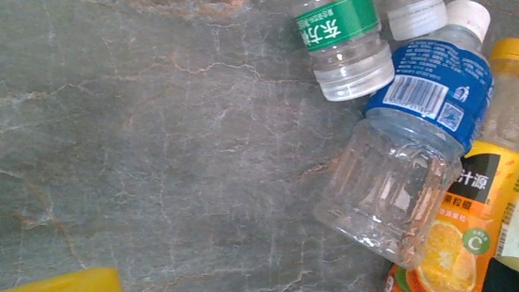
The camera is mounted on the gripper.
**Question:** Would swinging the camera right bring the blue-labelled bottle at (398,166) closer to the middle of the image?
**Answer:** Yes.

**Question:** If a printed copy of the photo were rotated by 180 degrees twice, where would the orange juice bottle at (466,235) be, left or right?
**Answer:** Right.

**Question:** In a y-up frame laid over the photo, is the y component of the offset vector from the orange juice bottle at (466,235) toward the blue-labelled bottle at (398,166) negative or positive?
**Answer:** Positive.

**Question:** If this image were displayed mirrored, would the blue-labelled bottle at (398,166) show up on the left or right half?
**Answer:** Left.

